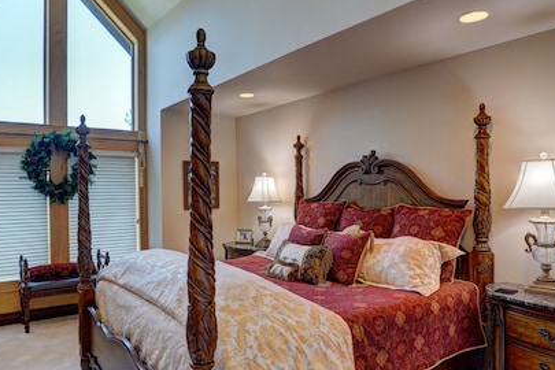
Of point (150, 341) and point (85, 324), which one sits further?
point (85, 324)

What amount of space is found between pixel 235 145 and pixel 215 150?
302mm

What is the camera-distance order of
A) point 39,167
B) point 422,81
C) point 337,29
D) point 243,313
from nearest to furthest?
point 243,313 → point 337,29 → point 422,81 → point 39,167

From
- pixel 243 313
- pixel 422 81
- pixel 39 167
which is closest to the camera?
pixel 243 313

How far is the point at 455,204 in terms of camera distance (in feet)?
10.8

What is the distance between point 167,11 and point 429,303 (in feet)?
13.6

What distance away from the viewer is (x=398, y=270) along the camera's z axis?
279 cm

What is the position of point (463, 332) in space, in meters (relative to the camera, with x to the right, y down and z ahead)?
(1.22, 0.98, 2.83)

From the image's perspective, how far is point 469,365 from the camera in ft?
9.95

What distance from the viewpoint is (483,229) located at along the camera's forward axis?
306 centimetres

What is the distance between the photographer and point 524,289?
2.68 meters

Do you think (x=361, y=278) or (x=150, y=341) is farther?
(x=361, y=278)

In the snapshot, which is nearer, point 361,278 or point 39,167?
point 361,278

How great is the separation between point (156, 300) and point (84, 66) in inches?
152

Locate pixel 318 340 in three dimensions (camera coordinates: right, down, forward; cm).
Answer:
(18, 72, 191)

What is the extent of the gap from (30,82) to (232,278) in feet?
12.7

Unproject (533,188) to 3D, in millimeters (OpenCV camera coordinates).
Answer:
(1508, 25, 2614)

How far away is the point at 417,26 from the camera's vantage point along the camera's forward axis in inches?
107

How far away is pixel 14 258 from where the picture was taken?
14.5 feet

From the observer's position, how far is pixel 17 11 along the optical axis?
459 centimetres

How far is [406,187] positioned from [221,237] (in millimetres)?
2694

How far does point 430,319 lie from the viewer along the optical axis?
2576mm

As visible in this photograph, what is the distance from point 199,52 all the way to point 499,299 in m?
2.23
